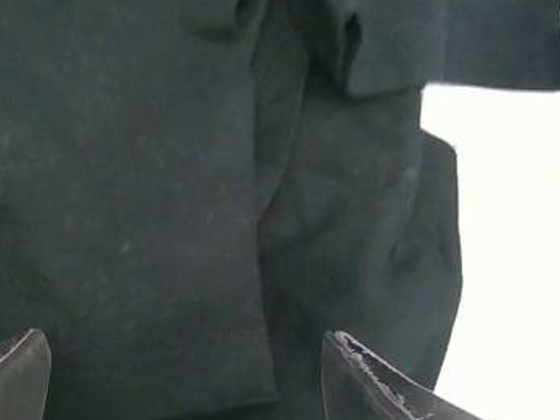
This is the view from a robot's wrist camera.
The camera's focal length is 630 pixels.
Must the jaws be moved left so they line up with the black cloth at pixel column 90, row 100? Yes
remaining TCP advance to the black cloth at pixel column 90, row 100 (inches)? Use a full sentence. The approach-axis offset between the TCP and the black cloth at pixel column 90, row 100 is 2.5 inches.
